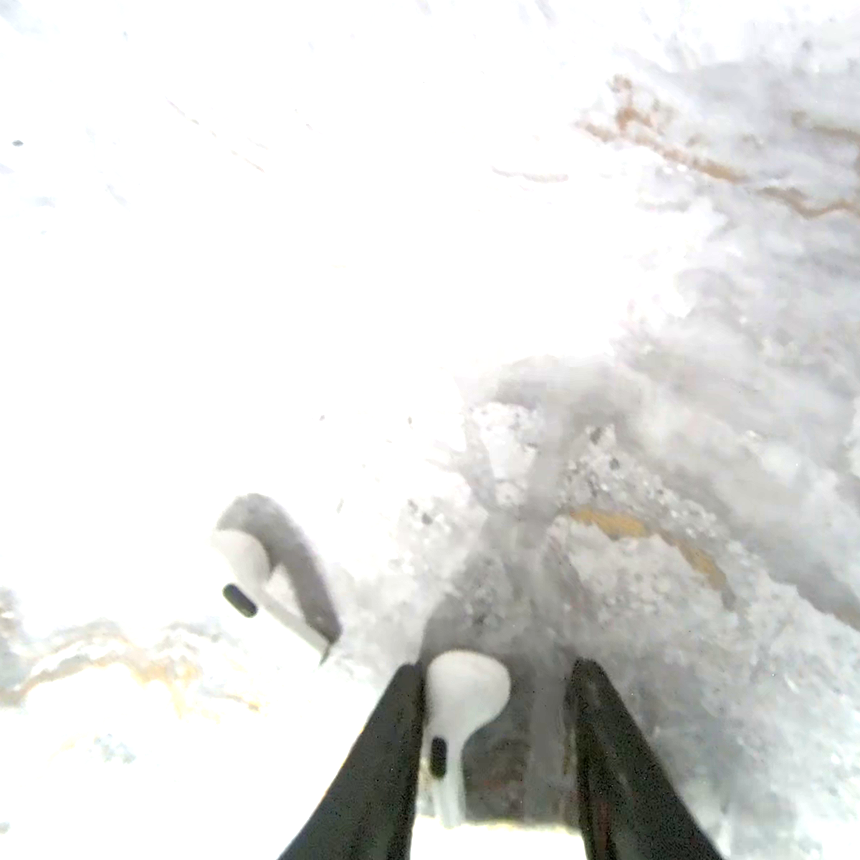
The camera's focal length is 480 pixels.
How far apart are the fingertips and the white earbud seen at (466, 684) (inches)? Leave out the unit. 0.2
